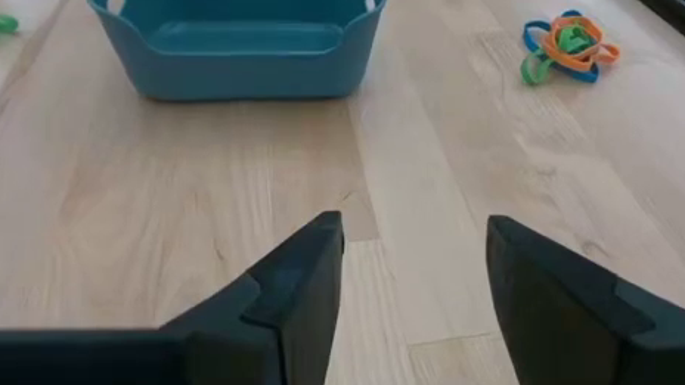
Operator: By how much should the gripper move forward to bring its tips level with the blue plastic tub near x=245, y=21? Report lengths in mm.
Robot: Approximately 250 millimetres
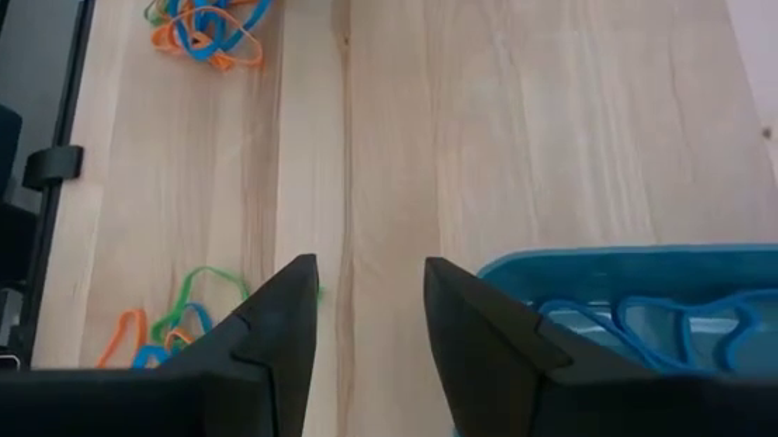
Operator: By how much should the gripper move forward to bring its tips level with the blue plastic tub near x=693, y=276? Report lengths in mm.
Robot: Approximately 47 millimetres
